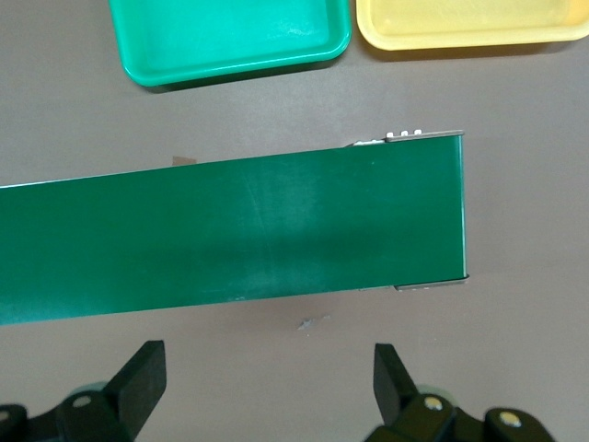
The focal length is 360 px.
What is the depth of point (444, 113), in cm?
41.6
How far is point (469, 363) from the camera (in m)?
0.47
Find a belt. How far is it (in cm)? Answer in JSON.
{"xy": [231, 235], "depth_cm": 37.0}
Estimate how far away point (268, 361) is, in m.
0.47
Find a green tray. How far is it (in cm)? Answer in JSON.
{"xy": [231, 31], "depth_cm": 40.2}
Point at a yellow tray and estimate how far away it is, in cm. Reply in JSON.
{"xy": [460, 22], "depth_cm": 39.7}
